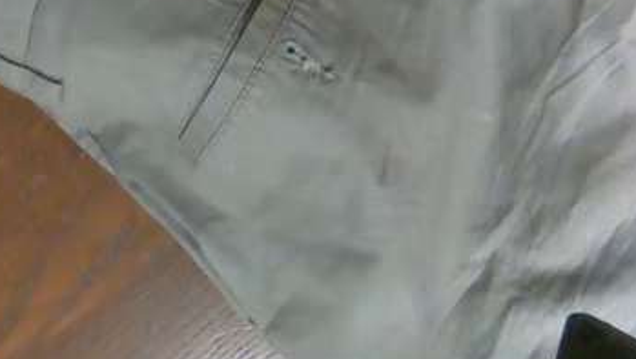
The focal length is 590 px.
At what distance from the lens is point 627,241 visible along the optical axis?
9.78 inches

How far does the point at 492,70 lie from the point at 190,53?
0.388 ft

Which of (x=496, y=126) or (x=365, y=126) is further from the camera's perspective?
(x=496, y=126)

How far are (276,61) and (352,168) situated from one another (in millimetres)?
49

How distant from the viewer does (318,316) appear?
0.251m

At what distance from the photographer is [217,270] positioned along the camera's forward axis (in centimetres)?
26.2

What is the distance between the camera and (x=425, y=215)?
0.777 ft

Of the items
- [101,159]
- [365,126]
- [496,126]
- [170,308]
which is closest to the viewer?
[365,126]

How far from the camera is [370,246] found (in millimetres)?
235

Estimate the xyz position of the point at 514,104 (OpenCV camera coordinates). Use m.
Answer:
(0.077, -0.030, 0.242)

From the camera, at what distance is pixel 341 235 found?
0.772 ft

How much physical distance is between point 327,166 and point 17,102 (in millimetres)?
158

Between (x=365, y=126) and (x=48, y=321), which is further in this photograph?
(x=48, y=321)

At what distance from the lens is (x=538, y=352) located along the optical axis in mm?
261

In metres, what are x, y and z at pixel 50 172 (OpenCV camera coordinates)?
(-0.130, -0.003, 0.274)

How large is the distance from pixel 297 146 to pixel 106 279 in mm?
129

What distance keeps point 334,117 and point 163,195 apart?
0.297 feet

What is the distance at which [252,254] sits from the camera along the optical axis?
25.3cm

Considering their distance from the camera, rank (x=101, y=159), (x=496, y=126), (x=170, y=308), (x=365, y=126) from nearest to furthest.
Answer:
(x=365, y=126), (x=496, y=126), (x=101, y=159), (x=170, y=308)

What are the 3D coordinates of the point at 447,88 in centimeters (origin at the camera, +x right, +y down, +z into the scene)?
(4.9, -3.5, 23.3)

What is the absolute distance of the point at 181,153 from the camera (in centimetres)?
23.8
